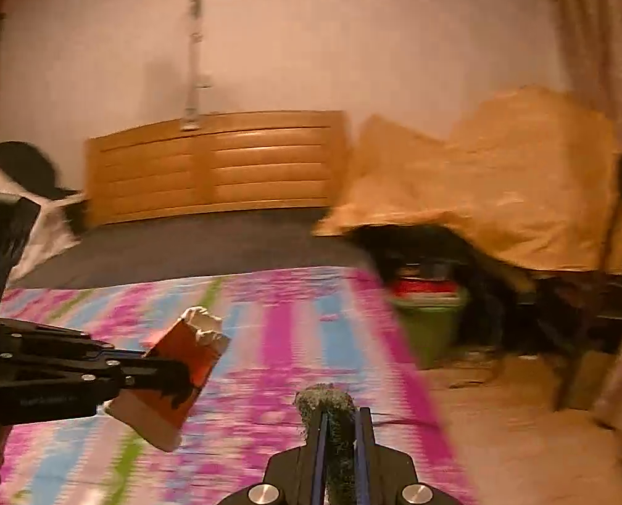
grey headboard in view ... no
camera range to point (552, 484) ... 2.7 ft
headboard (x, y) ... (218, 163)
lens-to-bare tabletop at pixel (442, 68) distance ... bare tabletop not found
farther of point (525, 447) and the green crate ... the green crate
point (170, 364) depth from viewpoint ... 0.7 ft
